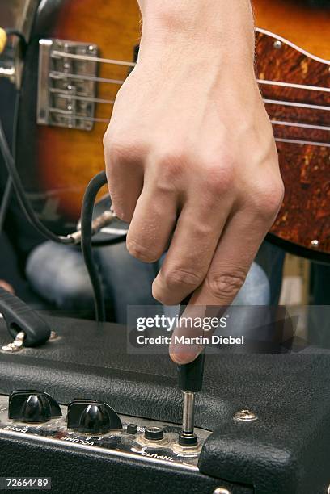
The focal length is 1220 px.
Between the black knob near (92,416) and the chrome bridge, which is nearer the lens?
the black knob
Estimate the camera's range to the surface at (100,117). Roughly is fine.
around 115cm
distance from camera to the surface at (151,124)? Roughly is fine.
around 58cm
The surface at (179,200) and the surface at (27,330): which is further from the camera?
the surface at (27,330)
Give an estimate of the distance between the chrome bridge near (66,84) and the black knob near (92,416). Roughly is fine.
around 56cm
